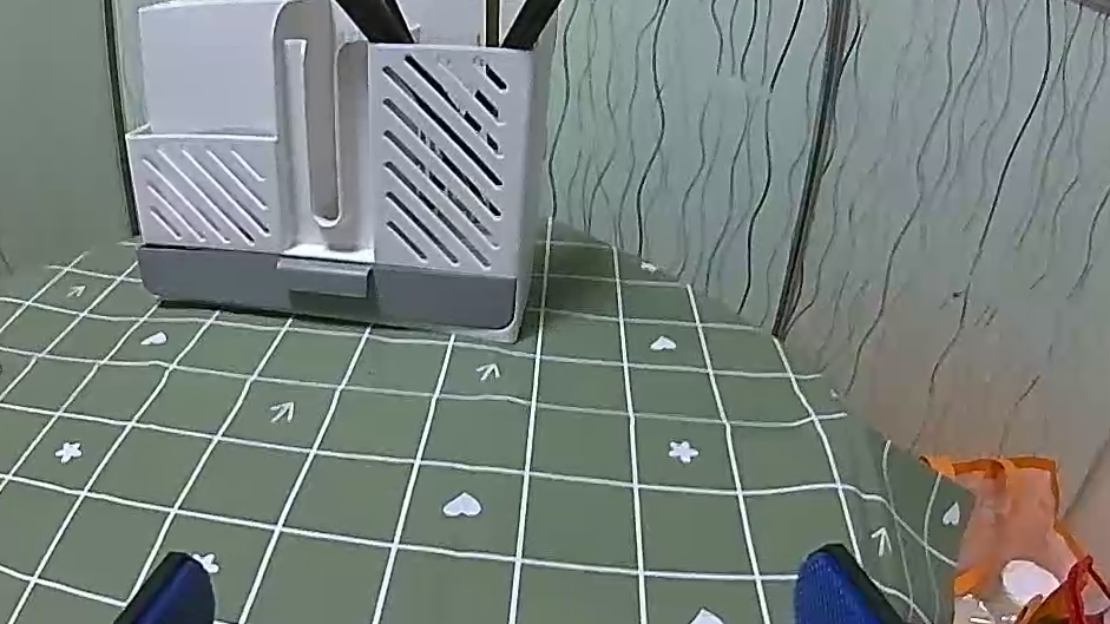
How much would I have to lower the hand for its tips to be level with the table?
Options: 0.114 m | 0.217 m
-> 0.114 m
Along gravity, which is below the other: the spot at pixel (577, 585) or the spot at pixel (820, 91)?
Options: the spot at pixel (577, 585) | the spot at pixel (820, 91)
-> the spot at pixel (577, 585)
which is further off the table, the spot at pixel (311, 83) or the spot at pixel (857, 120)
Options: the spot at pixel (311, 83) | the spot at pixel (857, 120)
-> the spot at pixel (311, 83)
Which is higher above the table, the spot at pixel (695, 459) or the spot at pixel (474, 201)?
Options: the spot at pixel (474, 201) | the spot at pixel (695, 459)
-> the spot at pixel (474, 201)
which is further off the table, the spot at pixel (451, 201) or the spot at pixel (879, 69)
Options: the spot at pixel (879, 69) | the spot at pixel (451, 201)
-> the spot at pixel (879, 69)
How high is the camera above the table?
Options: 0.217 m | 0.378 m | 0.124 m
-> 0.217 m
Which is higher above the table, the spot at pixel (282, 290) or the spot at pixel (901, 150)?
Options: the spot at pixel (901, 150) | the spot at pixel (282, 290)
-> the spot at pixel (901, 150)
